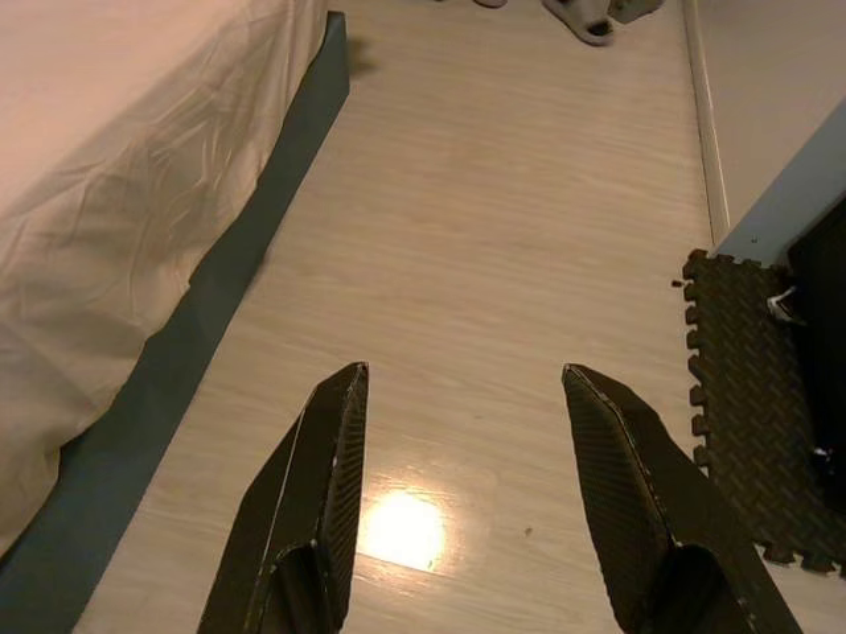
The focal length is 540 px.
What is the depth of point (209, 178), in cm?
73.9
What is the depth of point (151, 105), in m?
0.64
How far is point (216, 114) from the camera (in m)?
0.74
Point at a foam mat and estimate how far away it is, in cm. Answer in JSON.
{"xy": [748, 398], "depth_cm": 86.3}
